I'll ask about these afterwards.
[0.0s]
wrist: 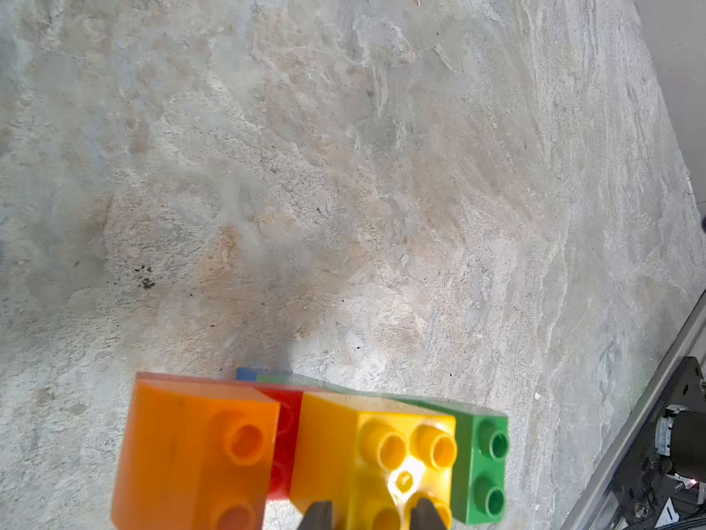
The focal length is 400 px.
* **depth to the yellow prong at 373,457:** 8.7 cm
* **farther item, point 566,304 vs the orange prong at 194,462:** point 566,304
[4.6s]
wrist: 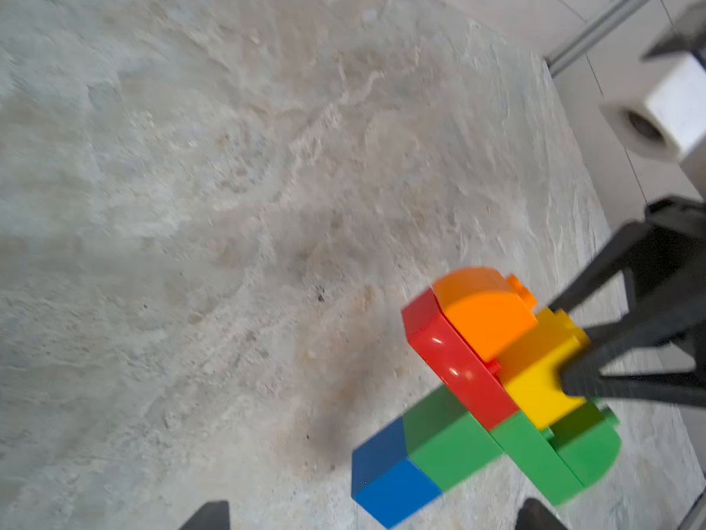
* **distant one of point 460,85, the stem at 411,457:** point 460,85
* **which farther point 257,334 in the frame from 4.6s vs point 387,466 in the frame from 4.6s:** point 257,334 in the frame from 4.6s
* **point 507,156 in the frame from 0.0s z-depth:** 33.3 cm
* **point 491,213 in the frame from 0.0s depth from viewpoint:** 31.5 cm
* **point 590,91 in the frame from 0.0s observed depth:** 40.7 cm
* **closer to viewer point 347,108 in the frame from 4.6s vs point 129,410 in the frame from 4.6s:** point 129,410 in the frame from 4.6s
